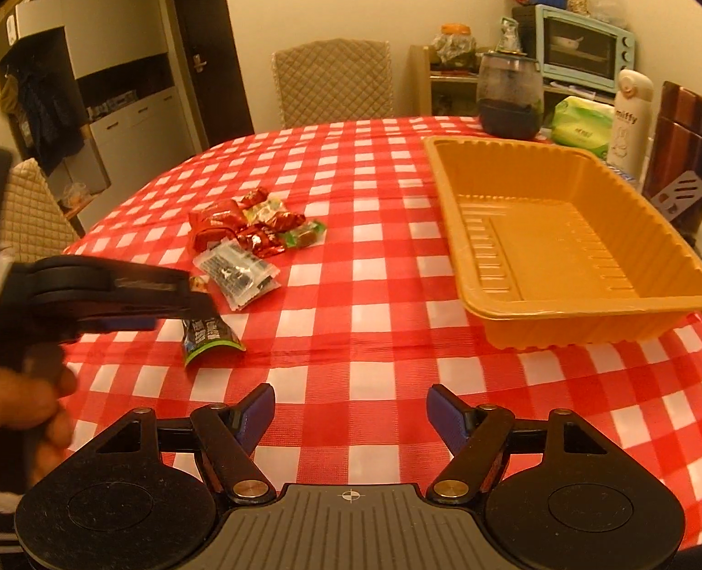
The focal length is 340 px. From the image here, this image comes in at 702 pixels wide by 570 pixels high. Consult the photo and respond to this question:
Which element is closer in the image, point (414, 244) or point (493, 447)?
point (493, 447)

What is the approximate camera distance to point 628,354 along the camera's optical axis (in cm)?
18.4

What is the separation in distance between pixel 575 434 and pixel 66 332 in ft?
0.697

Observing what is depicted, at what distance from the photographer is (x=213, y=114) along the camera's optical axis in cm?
281.4

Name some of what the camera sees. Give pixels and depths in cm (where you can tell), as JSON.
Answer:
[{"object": "dark glass jar", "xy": [511, 98]}, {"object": "white bottle", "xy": [630, 116]}, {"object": "toaster oven", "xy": [584, 48]}, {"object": "tissue pack", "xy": [580, 125], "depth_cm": 48.0}, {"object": "empty orange tray", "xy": [671, 308]}]

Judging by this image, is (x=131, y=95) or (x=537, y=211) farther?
(x=131, y=95)

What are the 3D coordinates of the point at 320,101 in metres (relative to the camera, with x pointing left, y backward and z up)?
(0.112, -1.136, 0.681)

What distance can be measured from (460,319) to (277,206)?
24.2cm

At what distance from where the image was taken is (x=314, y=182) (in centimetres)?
43.7

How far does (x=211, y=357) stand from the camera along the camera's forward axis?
9.07 inches

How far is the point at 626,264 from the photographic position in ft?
0.800

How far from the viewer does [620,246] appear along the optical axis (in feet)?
0.835

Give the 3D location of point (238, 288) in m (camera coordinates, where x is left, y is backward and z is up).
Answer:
(0.090, -0.264, -0.002)

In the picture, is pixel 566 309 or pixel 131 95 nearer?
pixel 566 309

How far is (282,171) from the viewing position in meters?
0.488

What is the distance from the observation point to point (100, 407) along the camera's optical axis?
0.202 m

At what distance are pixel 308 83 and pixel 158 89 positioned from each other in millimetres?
2216

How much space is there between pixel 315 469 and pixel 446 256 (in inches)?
8.03
